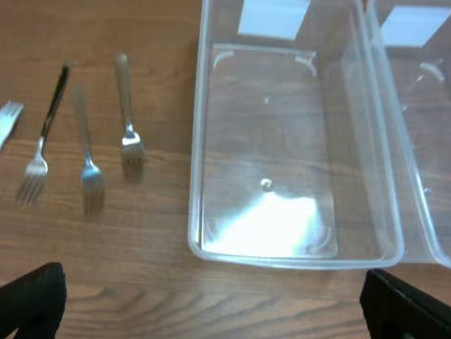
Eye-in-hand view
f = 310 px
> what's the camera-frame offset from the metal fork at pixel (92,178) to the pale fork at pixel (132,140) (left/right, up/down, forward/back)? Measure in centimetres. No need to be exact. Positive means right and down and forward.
(4, -5, 2)
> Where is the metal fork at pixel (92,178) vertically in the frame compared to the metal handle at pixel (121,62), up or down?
down
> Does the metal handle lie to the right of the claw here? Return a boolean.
false
